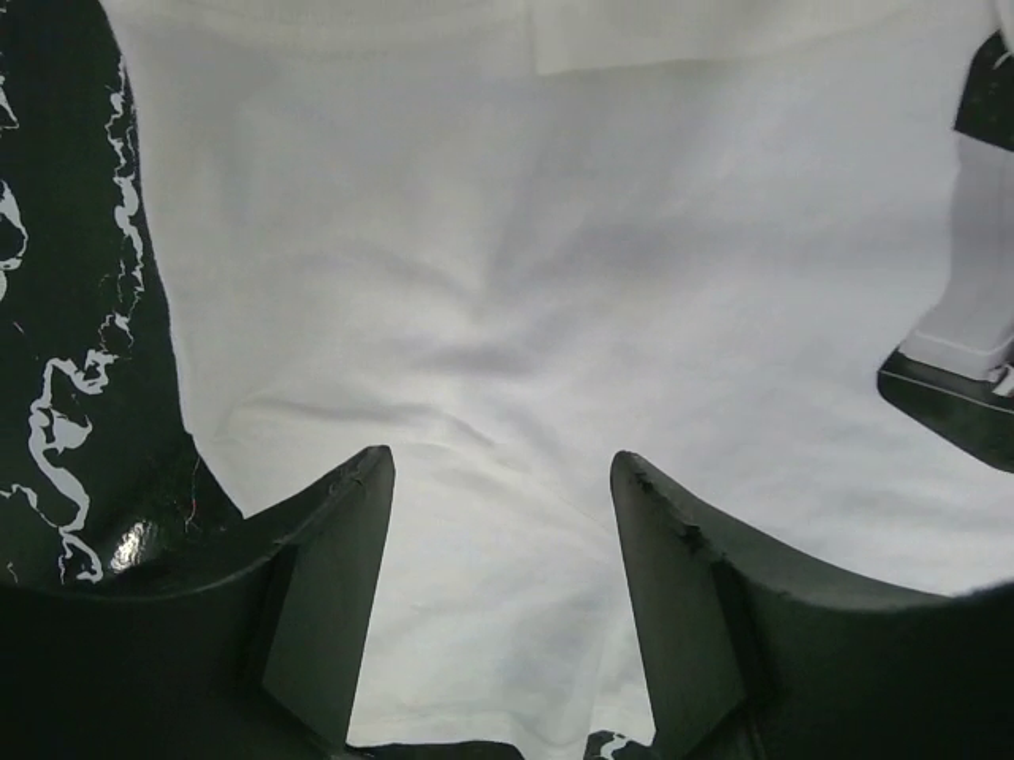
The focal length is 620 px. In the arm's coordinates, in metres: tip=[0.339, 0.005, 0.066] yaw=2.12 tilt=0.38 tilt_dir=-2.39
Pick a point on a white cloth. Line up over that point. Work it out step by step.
White cloth: at (504, 273)
Where the gripper would land: (518, 359)
Gap right in the image ≈ -0.005 m
Gap up in the image ≈ 0.029 m
Image right, in the arm's axes = (cos(yaw), sin(yaw)) = (cos(2.12), sin(2.12)) = (-0.522, 0.853)
Image up, in the arm's axes = (-sin(yaw), cos(yaw)) = (-0.853, -0.522)
Move = gap right * image right + gap up * image up = -0.005 * (-0.522, 0.853) + 0.029 * (-0.853, -0.522) = (-0.022, -0.019) m
New position = tip + move = (0.339, 0.005) + (-0.022, -0.019) = (0.317, -0.014) m
Distance to move = sqrt((-0.022)^2 + (-0.019)^2) = 0.029 m
Lined up to begin with (within 0.02 m)? 0.029 >= 0.02, so no
